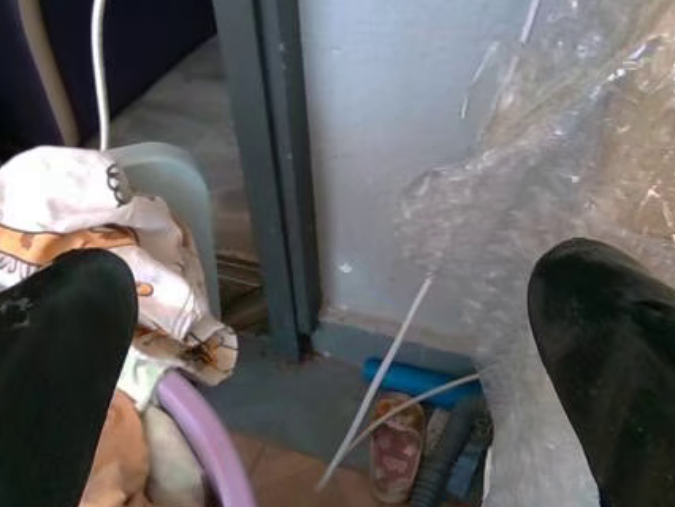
(1) Is point column 612, row 461 nearer than 6.2 centimeters to the camera or not? True or false?
Solution: False
(2) Ranking point column 295, row 206 and point column 596, row 385 by distance from the camera, which comes out farther?
Solution: point column 295, row 206
(3) I'd like to know the distance between point column 295, row 206 and the sandal @ column 396, row 444. (Unit: centimeters)
Solution: 36.0
(4) Let me know the depth of point column 140, row 343. (Unit: centimeters)
Solution: 36.6
(5) Kindly provide the distance between point column 8, row 179 and point column 140, row 343. (Unit: centimeters)
Solution: 12.2
(6) Camera-wise, point column 393, row 11 or point column 333, row 425, which is closer?
Solution: point column 393, row 11
